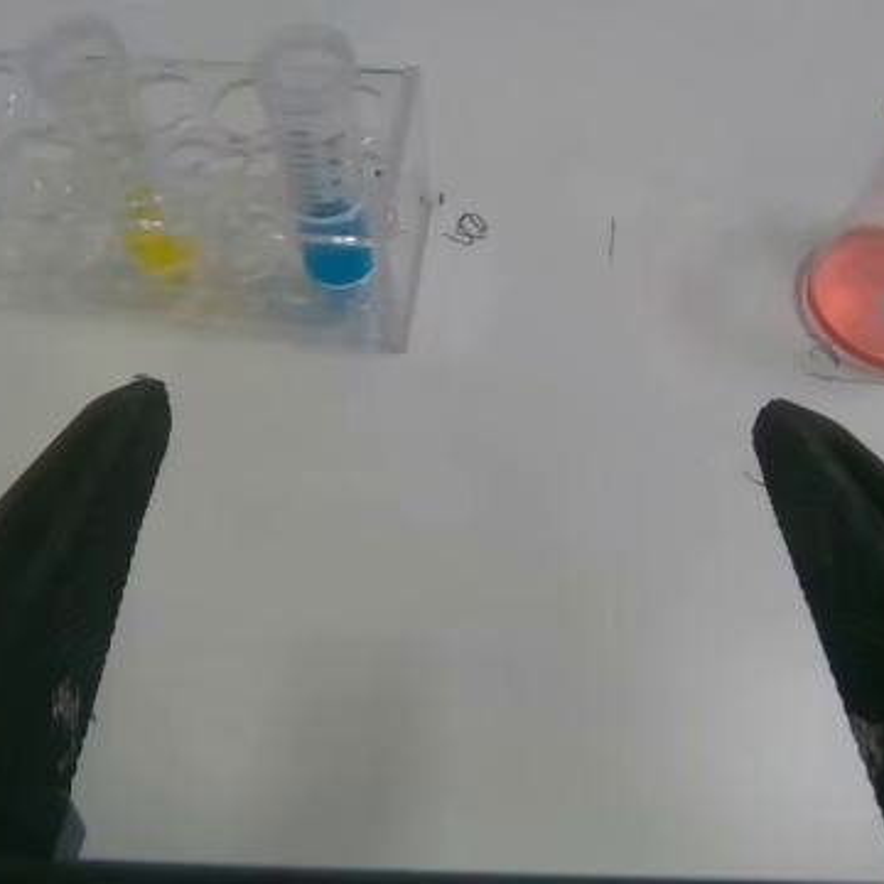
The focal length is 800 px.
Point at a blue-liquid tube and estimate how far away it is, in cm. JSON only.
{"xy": [305, 69], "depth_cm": 24.1}
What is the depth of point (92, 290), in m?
0.353
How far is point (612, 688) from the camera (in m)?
0.271
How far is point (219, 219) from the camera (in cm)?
31.5
